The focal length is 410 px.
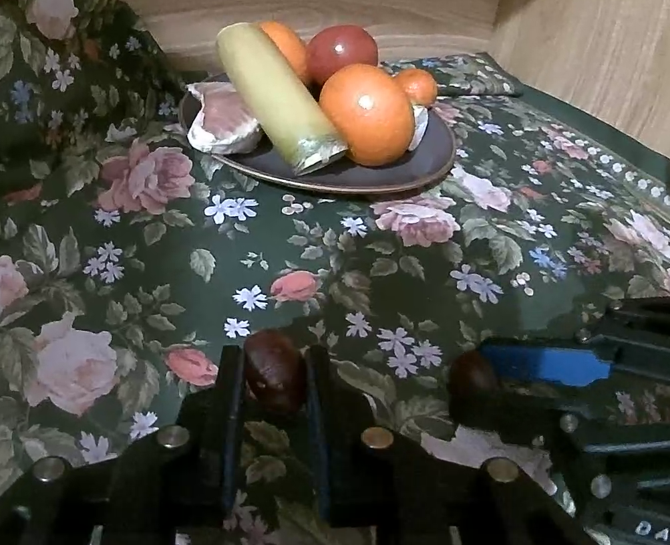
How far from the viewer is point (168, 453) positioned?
0.070 metres

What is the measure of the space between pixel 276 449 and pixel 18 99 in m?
0.228

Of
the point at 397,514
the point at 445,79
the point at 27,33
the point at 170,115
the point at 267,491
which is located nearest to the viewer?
the point at 397,514

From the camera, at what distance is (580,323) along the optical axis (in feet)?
0.642

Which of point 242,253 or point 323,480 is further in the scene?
point 242,253

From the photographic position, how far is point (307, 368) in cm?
11.0

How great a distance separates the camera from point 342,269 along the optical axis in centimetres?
19.8

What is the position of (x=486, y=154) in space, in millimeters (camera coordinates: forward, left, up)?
(311, -126, 94)

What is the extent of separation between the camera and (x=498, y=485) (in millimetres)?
66

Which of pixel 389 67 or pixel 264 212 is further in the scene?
pixel 389 67

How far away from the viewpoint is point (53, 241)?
0.560ft

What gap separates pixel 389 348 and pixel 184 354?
0.083 metres

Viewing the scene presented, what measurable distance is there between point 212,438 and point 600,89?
1.613 ft

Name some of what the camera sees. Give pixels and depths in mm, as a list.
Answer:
- floral cloth [23,198]: 179 mm
- dark brown chestnut-like fruit [274,372]: 111 mm

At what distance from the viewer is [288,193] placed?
231 mm

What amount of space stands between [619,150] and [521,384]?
1.183 feet

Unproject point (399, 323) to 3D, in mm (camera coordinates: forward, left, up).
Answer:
(178, -29, -22)

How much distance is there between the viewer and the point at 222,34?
0.218 meters
